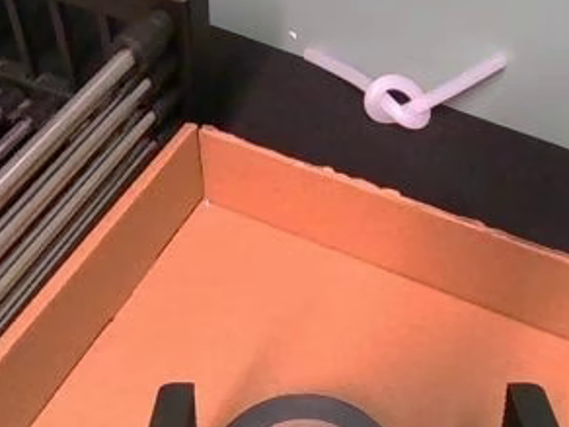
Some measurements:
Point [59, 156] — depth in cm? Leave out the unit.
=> 24.5
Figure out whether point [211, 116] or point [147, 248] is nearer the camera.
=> point [147, 248]
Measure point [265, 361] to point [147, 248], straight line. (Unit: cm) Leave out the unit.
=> 6.2
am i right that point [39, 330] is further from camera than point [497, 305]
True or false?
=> False
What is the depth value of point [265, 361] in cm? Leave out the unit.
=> 27.0
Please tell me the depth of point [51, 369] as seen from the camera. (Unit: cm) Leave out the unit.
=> 25.3
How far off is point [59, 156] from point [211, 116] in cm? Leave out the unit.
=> 12.0
